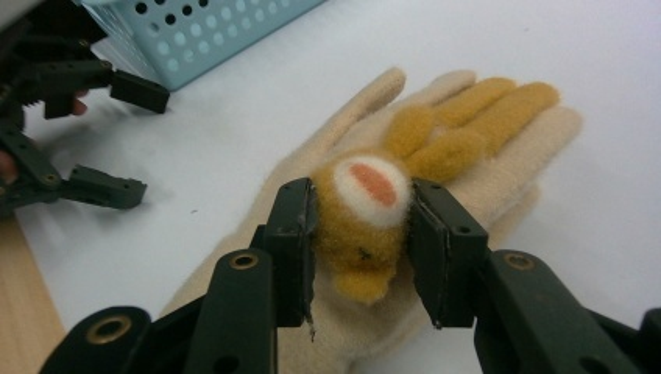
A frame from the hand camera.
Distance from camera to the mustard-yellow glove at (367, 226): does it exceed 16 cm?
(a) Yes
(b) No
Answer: b
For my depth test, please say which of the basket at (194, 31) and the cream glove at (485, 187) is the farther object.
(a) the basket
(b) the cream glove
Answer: a
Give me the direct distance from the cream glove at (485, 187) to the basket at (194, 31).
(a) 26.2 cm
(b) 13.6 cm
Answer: a
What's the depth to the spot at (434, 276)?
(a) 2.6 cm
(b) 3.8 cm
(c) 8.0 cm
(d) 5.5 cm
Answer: c
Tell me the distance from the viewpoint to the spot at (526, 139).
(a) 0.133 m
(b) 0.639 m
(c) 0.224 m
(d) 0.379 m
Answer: a
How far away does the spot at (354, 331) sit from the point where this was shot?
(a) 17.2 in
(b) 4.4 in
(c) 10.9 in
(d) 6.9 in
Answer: b
